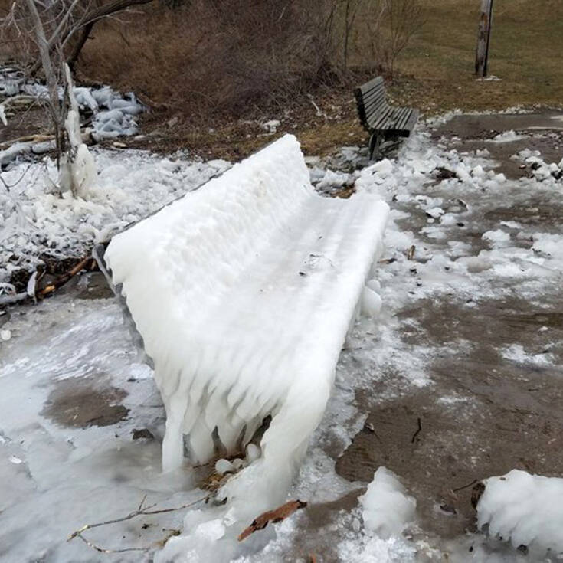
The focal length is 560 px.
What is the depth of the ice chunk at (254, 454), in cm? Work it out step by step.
Endpoints: (252, 443), (252, 463)
Real size ≈ 8.8 cm
Size in the image = 463 − 443 = 20 px
Distance from the camera = focal length × real size / size in the image = 560 × 8.8 / 20 = 246.4 cm
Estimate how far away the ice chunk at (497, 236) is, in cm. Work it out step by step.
Endpoints: (481, 236), (509, 235)
Real size ≈ 25.4 cm
Size in the image = √((509 − 481)² + (236 − 235)²) = 28 px
Distance from the camera = focal length × real size / size in the image = 560 × 25.4 / 28 = 508.0 cm
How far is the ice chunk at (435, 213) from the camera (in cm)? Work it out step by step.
Endpoints: (427, 215), (444, 210)
Real size ≈ 18.3 cm
Size in the image = √((444 − 427)² + (215 − 210)²) = 18 px
Distance from the camera = focal length × real size / size in the image = 560 × 18.3 / 18 = 569.3 cm
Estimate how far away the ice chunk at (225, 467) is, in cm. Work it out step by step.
Endpoints: (214, 466), (233, 466)
Real size ≈ 8.6 cm
Size in the image = 233 − 214 = 19 px
Distance from the camera = focal length × real size / size in the image = 560 × 8.6 / 19 = 253.5 cm
